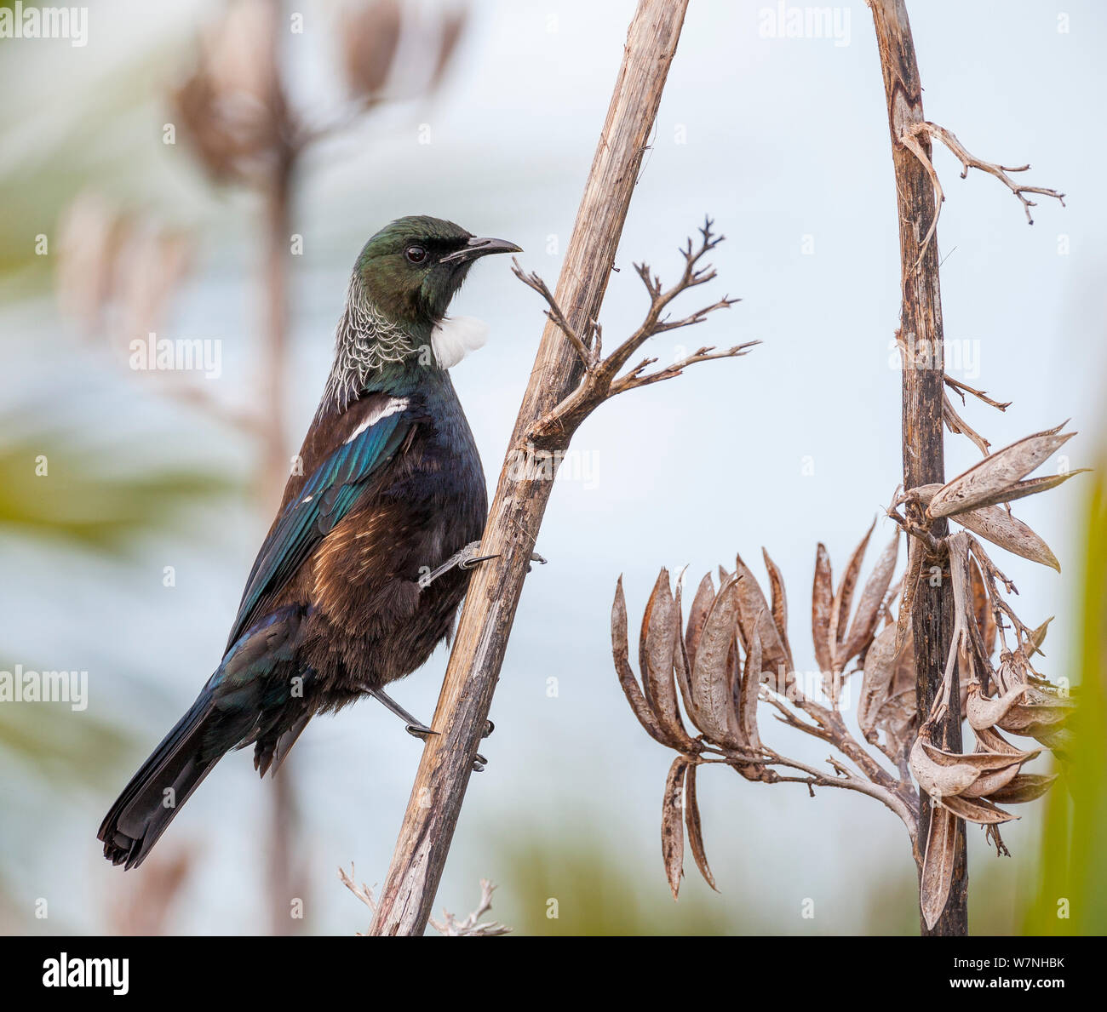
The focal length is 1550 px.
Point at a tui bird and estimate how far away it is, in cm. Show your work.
Position in the image: (346, 534)
Opposite edges: (133, 866), (478, 238)
Apparent size = √((478 − 133)² + (866 − 238)²) = 717 px
True size ≈ 30.4 cm
Distance from the camera = focal length × true size ÷ apparent size = 1550 × 30.4 ÷ 717 = 65.7 cm
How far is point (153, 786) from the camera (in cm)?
62.0
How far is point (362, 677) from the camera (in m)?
0.650
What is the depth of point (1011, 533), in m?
0.424
